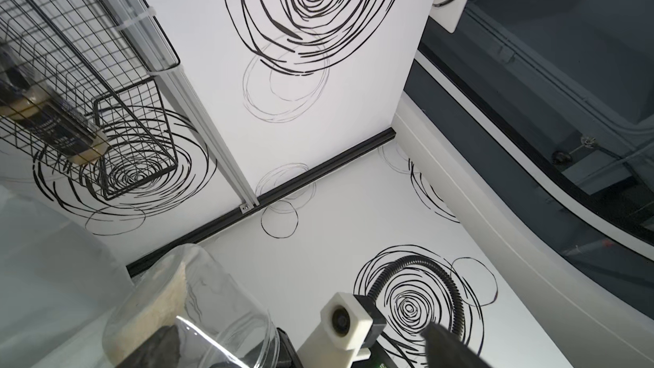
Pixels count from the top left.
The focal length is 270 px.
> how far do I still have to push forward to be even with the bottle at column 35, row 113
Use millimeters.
~146 millimeters
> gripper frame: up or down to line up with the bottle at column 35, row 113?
up
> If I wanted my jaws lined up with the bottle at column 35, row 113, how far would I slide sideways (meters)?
0.208 meters to the left
